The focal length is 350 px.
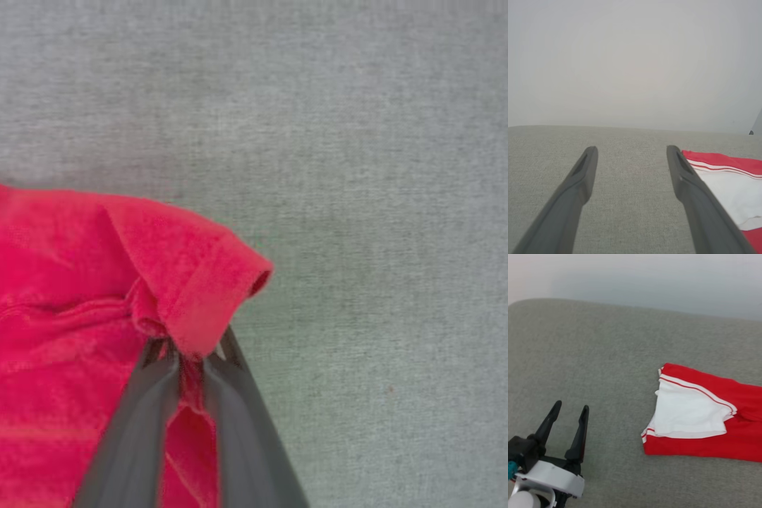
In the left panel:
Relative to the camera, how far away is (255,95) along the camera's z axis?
139mm

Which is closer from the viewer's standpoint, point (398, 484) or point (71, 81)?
point (71, 81)

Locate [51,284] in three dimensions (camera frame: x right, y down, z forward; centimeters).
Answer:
(-6.9, 1.1, 10.9)

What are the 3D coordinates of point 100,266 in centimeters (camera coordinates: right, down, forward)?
(-5.2, 0.4, 11.1)

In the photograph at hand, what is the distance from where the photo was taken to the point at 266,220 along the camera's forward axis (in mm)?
140

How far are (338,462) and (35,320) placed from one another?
0.13m

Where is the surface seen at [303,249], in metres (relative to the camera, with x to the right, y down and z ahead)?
(0.019, -0.002, 0.143)

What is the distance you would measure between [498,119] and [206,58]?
0.13 meters

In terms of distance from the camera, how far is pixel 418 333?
6.09 inches

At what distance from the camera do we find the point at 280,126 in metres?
0.14

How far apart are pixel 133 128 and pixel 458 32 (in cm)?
14.4

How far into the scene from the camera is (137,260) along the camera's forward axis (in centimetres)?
9.8

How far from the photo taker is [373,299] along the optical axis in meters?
0.15

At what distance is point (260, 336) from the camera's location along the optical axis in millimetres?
140

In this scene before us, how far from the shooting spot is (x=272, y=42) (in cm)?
14.1

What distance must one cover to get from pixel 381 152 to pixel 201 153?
0.07 meters

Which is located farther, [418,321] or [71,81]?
[418,321]

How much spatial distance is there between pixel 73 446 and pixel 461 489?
160 mm

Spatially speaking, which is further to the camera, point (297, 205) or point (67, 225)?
point (297, 205)

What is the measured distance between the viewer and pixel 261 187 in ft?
0.46

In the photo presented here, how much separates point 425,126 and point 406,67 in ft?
0.08
